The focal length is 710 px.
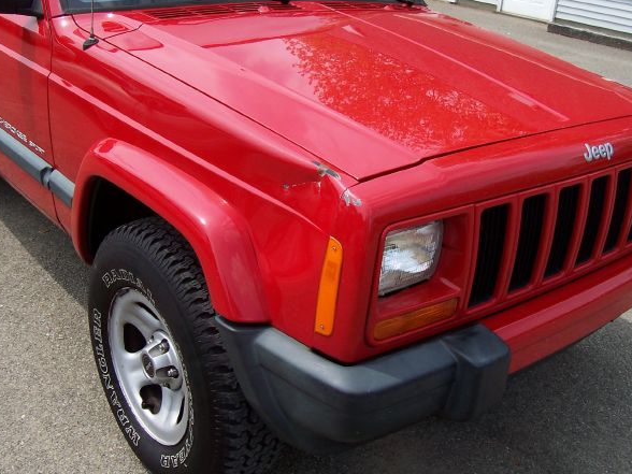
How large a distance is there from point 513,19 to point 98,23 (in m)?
11.5

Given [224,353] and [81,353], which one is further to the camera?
[81,353]

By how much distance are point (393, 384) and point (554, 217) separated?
0.68 meters

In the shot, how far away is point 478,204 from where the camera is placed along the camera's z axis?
1754 millimetres

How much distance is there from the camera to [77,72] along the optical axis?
8.02ft

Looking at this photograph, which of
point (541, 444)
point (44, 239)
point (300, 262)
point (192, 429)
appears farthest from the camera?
point (44, 239)

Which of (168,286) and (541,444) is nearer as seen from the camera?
(168,286)

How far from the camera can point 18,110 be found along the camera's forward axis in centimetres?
293

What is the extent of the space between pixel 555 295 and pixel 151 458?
1377 millimetres

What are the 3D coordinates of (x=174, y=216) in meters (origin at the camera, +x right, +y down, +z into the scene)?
(-0.39, -0.06, 1.94)

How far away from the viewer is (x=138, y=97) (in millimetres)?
2184

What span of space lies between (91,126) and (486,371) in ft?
5.00

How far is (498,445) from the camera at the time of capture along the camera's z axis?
263cm

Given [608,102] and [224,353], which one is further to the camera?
[608,102]

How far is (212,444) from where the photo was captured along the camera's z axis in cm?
200

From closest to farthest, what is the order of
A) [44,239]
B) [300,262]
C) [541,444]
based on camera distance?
1. [300,262]
2. [541,444]
3. [44,239]

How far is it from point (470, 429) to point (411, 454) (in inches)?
11.6

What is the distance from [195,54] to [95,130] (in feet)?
1.49

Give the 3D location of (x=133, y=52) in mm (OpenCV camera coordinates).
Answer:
(-592, -601, 2296)

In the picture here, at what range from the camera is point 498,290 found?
6.35 ft

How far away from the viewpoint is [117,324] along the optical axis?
2386mm

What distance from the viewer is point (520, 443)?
2641mm

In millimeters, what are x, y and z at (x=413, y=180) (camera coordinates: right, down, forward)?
(231, -135, 1680)
